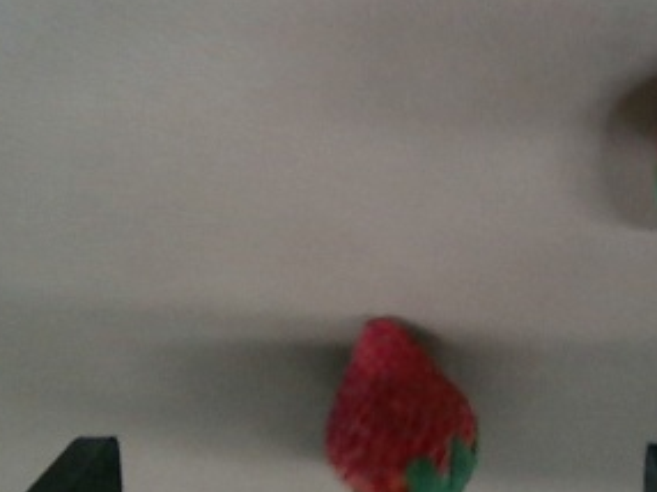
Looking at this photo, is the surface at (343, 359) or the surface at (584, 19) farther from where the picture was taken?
the surface at (343, 359)
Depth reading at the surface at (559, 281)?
0.191 m
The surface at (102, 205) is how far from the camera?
0.196 m
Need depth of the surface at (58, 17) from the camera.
0.181 m
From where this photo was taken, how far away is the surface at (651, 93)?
0.172 m
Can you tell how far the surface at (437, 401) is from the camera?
0.187 m
